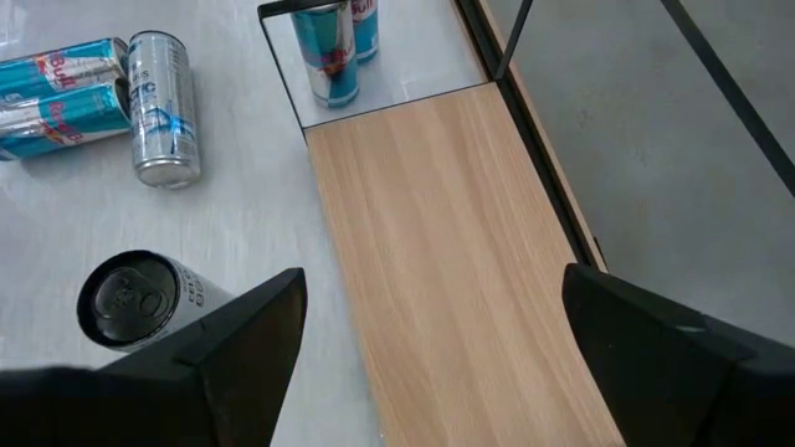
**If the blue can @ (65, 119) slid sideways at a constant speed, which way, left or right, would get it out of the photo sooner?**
left

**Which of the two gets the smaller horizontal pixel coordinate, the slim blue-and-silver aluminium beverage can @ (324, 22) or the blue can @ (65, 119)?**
the blue can

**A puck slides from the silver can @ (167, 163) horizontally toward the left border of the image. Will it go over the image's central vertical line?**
no

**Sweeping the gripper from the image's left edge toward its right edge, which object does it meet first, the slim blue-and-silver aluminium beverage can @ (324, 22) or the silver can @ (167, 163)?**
the silver can

